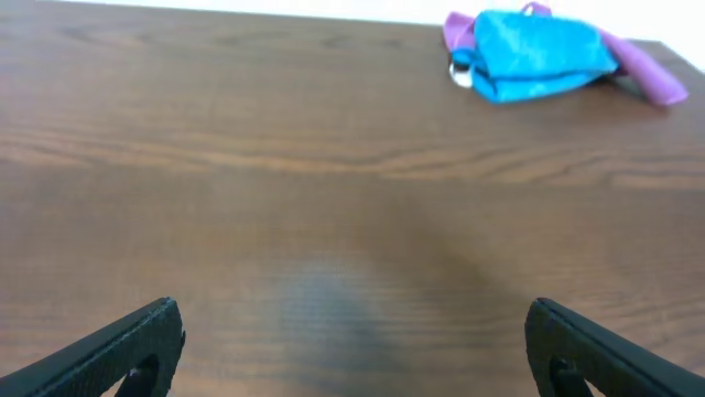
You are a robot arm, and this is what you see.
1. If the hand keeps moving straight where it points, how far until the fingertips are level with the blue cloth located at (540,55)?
That'd be 365 mm.
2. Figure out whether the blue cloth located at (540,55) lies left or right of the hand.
The blue cloth located at (540,55)? right.
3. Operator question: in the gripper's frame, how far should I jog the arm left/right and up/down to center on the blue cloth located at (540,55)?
The gripper should go 215 mm right and 50 mm up.
